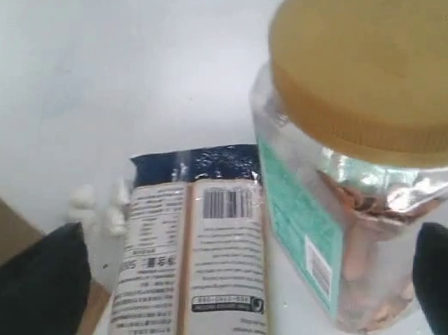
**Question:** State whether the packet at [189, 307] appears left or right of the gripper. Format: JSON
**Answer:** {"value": "left"}

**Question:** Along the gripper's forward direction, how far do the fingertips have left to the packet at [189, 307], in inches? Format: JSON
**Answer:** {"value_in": 3.0}

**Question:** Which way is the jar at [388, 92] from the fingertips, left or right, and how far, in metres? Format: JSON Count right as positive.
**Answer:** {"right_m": 0.039}

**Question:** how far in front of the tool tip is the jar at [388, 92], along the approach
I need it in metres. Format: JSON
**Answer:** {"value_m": 0.020}

